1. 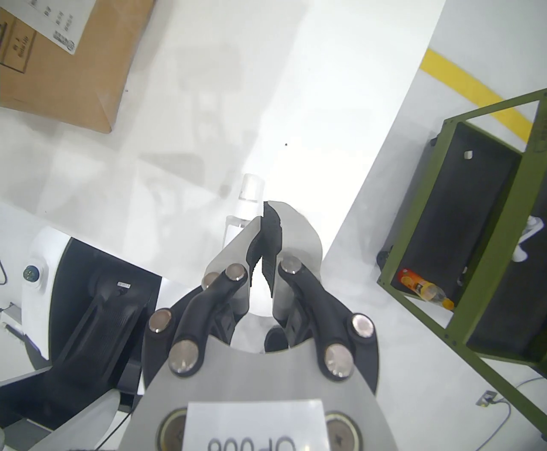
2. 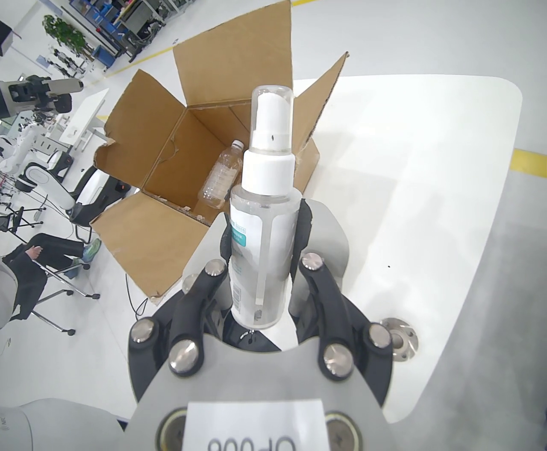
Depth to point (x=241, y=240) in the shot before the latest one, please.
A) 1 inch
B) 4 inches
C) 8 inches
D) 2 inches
B
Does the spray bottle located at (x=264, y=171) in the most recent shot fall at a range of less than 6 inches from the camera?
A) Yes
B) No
A
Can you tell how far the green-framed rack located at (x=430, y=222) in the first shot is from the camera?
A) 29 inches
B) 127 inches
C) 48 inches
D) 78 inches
A
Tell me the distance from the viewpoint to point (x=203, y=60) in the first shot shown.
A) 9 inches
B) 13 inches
A
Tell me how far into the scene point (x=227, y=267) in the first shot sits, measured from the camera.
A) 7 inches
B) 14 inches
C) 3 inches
C
